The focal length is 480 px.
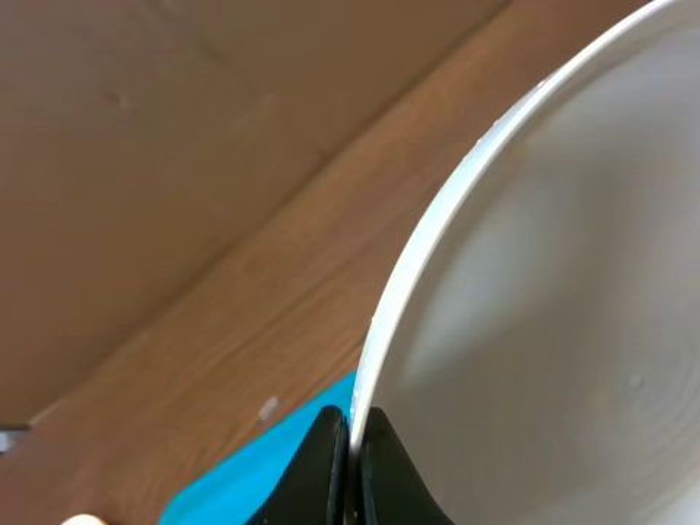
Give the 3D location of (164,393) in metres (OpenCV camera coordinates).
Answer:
(-0.233, 0.163, 0.591)

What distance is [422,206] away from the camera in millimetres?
462

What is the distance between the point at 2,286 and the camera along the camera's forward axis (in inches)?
23.19

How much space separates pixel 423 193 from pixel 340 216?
0.108m

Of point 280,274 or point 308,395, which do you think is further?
point 280,274

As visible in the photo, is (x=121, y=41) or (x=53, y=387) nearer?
(x=121, y=41)

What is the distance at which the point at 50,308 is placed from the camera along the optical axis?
635 mm

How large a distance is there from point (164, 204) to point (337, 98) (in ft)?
0.801

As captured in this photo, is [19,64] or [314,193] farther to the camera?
[314,193]

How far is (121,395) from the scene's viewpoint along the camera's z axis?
65.5 cm

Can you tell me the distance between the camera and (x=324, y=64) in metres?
0.514

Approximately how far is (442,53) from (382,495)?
56.4 centimetres

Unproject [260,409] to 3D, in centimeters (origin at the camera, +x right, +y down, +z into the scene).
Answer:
(-9.0, 14.6, 47.2)

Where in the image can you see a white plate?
(613, 292)

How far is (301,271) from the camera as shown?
533 millimetres

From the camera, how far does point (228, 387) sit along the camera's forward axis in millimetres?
519

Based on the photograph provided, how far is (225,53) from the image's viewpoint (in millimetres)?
476

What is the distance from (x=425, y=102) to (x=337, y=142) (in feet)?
0.384
